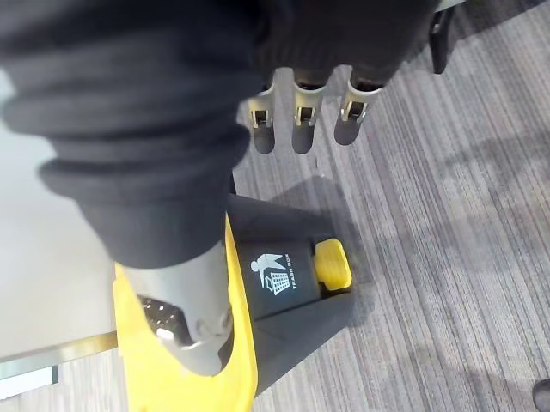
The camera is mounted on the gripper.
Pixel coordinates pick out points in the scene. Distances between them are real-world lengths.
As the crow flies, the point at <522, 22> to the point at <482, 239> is 44cm.
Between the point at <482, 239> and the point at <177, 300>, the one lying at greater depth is the point at <482, 239>.
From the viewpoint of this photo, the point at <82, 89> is 4cm away.
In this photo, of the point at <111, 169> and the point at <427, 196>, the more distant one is the point at <427, 196>.
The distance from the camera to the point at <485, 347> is 47cm.
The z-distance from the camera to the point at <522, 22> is 49cm.
